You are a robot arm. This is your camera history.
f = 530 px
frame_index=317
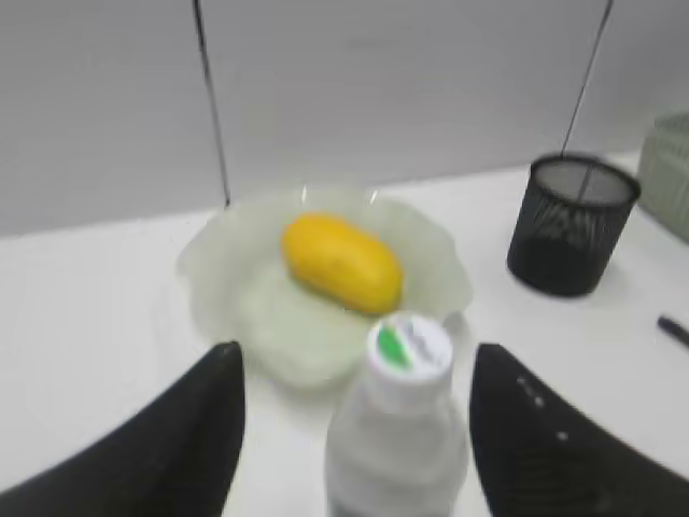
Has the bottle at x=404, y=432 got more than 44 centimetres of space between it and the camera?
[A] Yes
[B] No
B
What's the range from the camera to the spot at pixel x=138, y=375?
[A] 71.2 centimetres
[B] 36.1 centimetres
B
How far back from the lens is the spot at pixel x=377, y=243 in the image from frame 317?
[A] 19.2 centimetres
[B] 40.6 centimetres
B
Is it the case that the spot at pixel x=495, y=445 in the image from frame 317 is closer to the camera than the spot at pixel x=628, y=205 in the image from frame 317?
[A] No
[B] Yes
B
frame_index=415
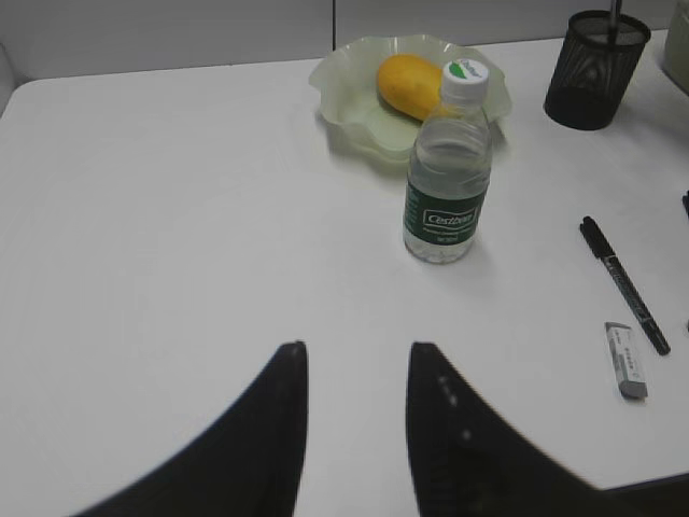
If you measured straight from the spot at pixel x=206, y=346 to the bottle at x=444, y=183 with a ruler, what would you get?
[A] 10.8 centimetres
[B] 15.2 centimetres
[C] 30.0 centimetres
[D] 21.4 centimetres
D
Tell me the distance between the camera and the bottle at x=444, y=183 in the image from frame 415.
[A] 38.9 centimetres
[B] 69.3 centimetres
A
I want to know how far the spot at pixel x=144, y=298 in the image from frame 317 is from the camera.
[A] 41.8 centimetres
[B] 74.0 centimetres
A
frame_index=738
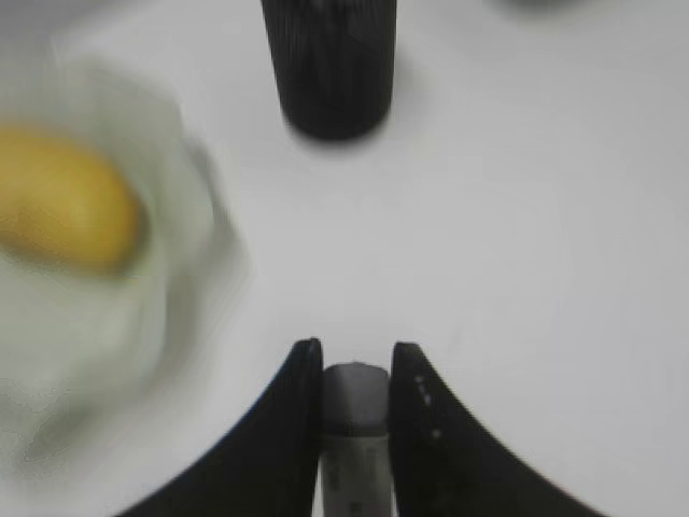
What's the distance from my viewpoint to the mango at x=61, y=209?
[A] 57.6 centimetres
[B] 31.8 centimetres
B
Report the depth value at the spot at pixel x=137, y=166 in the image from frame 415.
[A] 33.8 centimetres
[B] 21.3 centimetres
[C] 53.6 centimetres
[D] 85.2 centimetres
C
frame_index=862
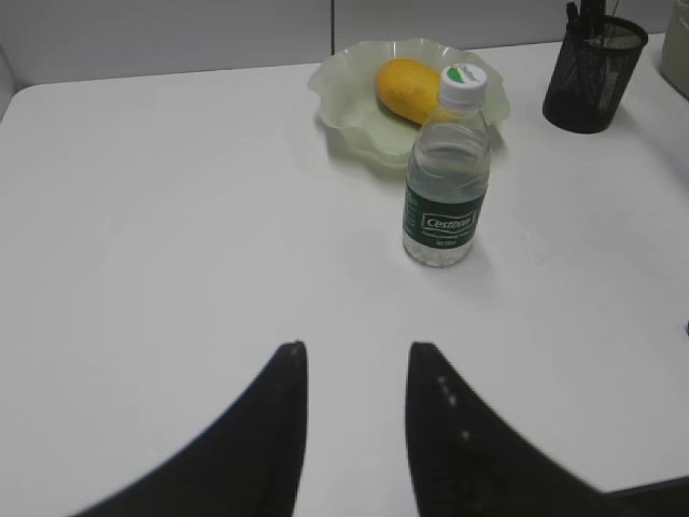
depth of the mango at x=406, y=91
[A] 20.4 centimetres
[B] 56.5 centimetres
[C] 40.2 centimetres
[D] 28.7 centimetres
B
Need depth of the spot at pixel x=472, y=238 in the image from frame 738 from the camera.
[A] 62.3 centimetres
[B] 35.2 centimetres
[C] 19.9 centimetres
B
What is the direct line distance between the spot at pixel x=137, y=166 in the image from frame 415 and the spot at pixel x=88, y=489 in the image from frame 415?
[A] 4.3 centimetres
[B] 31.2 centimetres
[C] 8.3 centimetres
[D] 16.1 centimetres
B
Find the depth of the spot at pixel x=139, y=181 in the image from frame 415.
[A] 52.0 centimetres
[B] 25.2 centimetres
A
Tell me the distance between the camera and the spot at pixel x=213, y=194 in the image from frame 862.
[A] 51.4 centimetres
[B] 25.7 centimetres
A
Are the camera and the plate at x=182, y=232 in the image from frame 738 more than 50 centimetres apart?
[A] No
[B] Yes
A
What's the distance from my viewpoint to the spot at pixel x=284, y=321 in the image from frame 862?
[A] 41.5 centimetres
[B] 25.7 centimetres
A
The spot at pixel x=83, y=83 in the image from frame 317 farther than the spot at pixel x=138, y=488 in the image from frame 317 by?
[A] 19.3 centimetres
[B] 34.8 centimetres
B
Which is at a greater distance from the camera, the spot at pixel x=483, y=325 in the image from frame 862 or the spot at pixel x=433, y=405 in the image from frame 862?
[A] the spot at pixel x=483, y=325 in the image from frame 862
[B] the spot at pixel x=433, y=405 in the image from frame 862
A
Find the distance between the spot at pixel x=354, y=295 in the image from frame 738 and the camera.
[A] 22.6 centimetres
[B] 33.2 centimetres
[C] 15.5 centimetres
B
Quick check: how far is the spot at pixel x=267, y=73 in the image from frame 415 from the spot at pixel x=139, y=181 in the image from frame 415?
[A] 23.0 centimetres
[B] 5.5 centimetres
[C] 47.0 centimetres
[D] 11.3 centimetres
A
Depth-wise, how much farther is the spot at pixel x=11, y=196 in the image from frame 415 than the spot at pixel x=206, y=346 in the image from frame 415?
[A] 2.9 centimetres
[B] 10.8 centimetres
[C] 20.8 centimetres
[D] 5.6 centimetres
B
